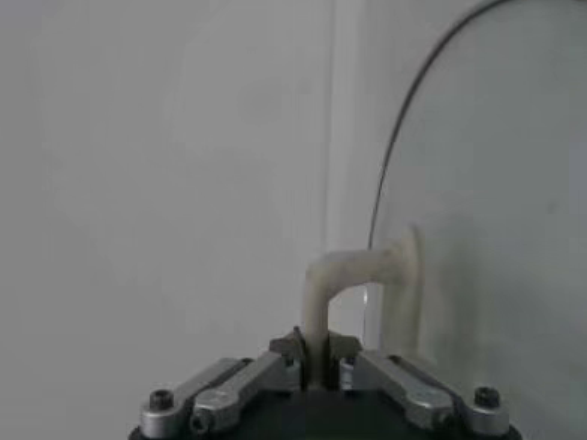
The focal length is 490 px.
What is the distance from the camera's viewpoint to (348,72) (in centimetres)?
44.5

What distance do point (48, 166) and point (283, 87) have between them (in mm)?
242

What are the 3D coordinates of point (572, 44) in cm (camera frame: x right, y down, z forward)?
(8.4, -5.3, 14.9)

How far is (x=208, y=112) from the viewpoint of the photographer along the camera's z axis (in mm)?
488

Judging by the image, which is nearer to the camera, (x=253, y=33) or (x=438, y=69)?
(x=438, y=69)

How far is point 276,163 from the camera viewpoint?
0.508 m

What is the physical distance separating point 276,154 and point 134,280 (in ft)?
0.640

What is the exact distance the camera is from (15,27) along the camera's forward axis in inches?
17.47

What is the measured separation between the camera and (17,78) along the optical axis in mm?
450

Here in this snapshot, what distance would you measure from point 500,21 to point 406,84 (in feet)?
0.366

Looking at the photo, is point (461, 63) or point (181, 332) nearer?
point (461, 63)

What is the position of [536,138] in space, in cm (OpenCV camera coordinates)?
(8.2, -2.7, 16.7)

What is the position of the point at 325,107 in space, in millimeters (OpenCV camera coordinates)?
(33, -117, 515)

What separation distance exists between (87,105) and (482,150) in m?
0.388

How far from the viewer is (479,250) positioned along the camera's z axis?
20.3 cm

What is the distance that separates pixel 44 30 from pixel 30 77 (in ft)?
0.145

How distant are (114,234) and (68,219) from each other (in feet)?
0.151

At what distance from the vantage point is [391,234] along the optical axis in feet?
1.041

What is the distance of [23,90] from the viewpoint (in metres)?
0.453

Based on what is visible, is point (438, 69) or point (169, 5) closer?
point (438, 69)

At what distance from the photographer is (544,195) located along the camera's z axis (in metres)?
0.161
